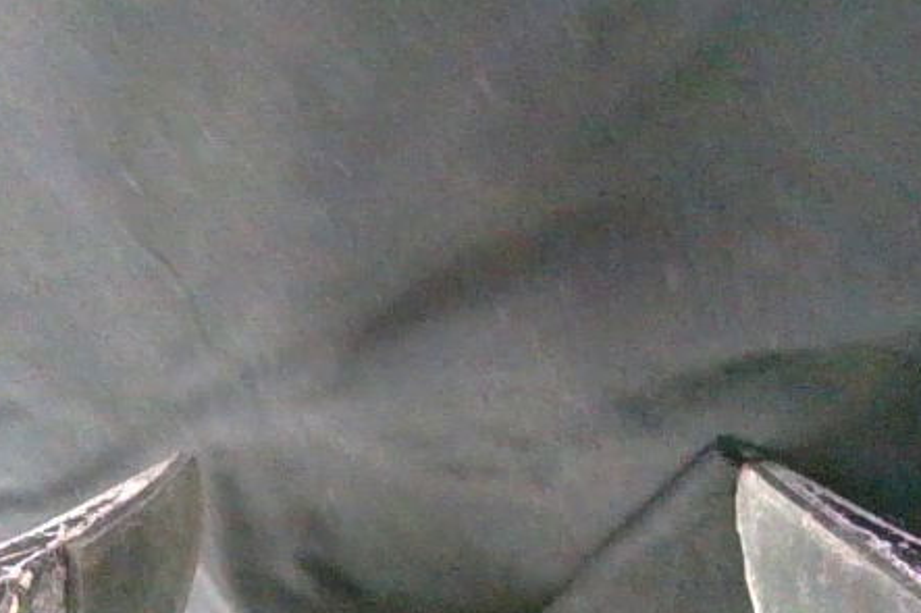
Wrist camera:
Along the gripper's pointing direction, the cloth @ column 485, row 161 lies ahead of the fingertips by 27 mm.
